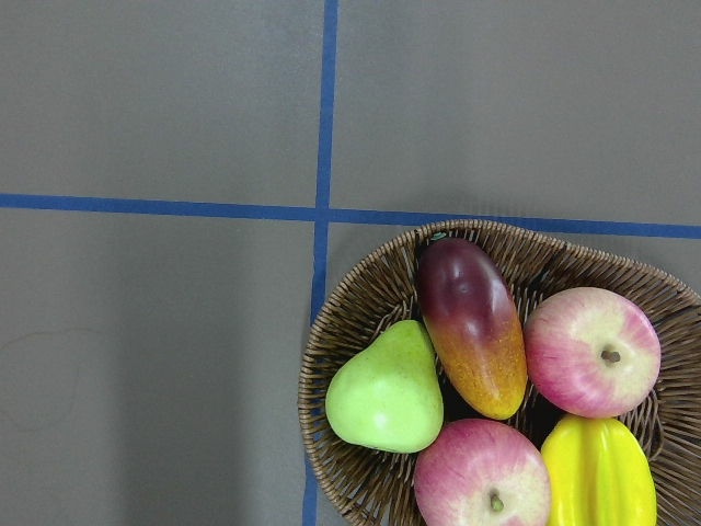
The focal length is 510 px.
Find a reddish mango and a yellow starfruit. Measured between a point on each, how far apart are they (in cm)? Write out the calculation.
Reddish mango: at (466, 301), depth ≈ 30.9 cm
Yellow starfruit: at (602, 484), depth ≈ 31.6 cm
Difference in the image plane ≈ 14.5 cm
Depth difference = 31.6 - 30.9 = 0.7 cm
Straight-line distance = √(difference in the image plane² + depth difference²) = √(14.5² + 0.7²) = 14.5 cm
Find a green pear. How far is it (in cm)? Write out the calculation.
Pixel: (383, 397)
Edges: (326, 400), (437, 381)
Apparent size = √((437 - 326)² + (400 - 381)²) = 113 px
True size ≈ 7.2 cm
Distance = focal length · true size / apparent size = 510 · 7.2 / 113 = 32.5 cm
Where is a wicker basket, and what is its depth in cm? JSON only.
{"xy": [366, 482], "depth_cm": 34.9}
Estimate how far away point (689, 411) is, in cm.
36.5
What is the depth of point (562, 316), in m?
0.32
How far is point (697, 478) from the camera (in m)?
0.35
